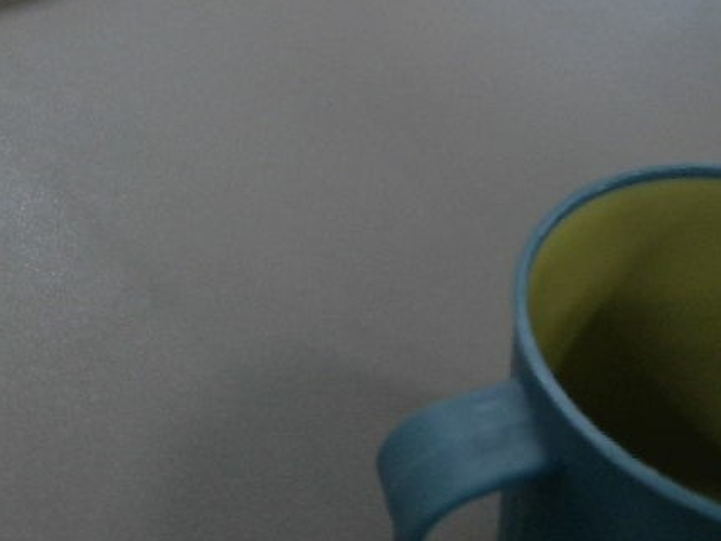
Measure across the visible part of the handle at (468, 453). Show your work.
Real span ≈ 3.0 cm
Opposite edges: (391, 516), (529, 405)
Span in pixels = sqrt((529 - 391)^2 + (516 - 405)^2) = 177 px
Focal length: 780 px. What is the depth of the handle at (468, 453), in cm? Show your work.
Distance from the camera = focal length * real span / span in pixels = 780 * 3.0 / 177 = 13.2 cm
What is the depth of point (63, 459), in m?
0.183
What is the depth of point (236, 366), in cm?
21.0
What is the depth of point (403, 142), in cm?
28.8
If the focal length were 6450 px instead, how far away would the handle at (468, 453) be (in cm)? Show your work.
Distance from the camera = focal length * real span / span in pixels = 6450 * 3.0 / 177 = 109.3 cm
